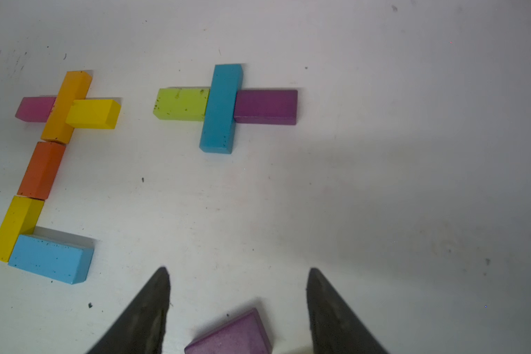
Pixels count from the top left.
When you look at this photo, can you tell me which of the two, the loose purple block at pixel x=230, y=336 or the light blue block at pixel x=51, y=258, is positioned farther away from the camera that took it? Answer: light blue block
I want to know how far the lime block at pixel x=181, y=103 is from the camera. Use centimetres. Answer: 24.8
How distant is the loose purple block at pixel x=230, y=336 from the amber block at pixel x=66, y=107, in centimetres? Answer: 29.3
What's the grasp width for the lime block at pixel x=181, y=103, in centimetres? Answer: 3.4
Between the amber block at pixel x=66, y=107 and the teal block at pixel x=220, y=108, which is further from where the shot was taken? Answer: amber block
